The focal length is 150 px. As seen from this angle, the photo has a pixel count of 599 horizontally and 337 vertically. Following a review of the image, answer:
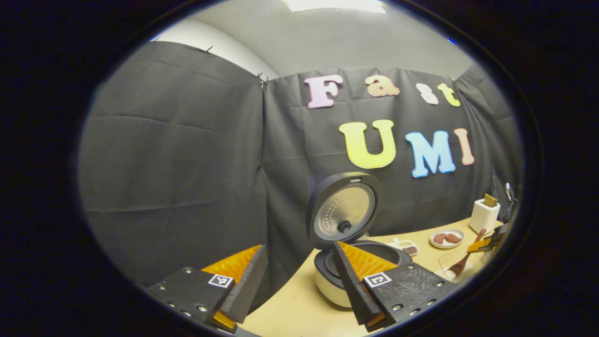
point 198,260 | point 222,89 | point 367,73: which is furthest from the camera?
point 367,73

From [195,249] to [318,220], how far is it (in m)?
0.586

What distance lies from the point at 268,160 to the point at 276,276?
3.382 feet

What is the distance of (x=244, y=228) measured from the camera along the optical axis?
0.757 metres

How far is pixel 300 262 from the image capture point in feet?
3.096

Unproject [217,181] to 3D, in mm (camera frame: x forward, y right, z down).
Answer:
(672, -416, 71)

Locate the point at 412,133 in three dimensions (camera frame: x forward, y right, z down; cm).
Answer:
(73.9, 72.9, -26.3)

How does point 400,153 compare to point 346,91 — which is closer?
point 400,153

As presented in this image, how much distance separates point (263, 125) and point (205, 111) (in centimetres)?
50.2

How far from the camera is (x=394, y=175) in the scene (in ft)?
2.528

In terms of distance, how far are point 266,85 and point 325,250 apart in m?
1.421

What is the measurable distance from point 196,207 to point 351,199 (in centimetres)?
63.3

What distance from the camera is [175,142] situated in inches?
18.51

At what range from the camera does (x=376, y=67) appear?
0.866 meters

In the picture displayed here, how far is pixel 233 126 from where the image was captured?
0.806m

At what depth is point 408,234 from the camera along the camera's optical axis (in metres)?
0.586

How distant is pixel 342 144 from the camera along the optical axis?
88.9 cm

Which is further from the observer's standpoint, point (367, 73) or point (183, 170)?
point (367, 73)

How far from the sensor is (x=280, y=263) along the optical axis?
3.204ft

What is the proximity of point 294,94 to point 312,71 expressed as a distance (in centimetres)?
33.5

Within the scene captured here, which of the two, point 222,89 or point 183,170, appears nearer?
point 183,170

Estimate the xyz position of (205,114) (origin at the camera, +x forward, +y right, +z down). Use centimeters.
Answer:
(62.8, -50.1, -32.9)

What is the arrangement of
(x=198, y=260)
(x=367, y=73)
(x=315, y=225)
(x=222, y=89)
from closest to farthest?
(x=315, y=225)
(x=198, y=260)
(x=222, y=89)
(x=367, y=73)
